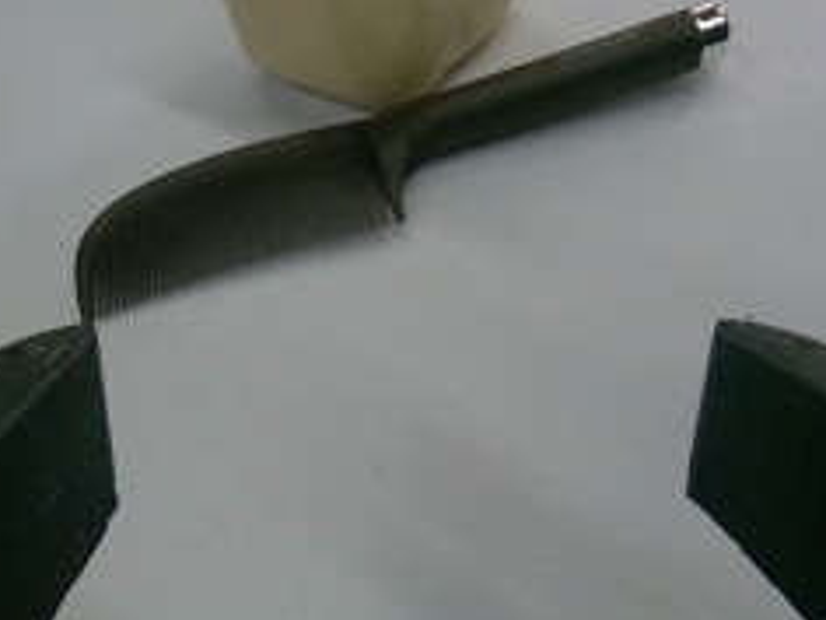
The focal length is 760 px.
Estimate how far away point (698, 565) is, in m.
0.161
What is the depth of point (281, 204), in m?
0.243
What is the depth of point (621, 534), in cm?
16.8
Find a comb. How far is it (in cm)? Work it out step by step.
Pixel: (302, 190)
Opposite edges: (80, 261), (706, 59)
Apparent span = sqrt((706 - 80)^2 + (261 - 59)^2) = 658 px
True span ≈ 20.9 cm
Depth = focal length * true span / apparent span = 760 * 20.9 / 658 = 24.1 cm
